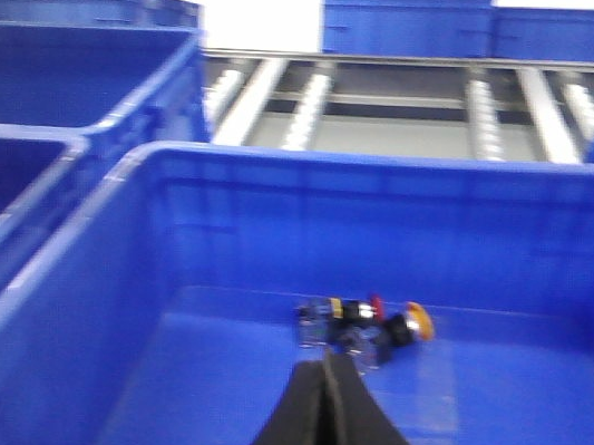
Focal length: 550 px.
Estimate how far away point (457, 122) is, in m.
1.102
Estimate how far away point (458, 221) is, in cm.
47.9
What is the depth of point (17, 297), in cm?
32.6
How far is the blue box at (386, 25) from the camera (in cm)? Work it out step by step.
Real size ≈ 42.2 cm
Endpoints: (324, 25), (492, 25)
Apparent size = 492 − 324 = 168 px
Depth = focal length × real size / apparent size = 550 × 42.2 / 168 = 138.2 cm
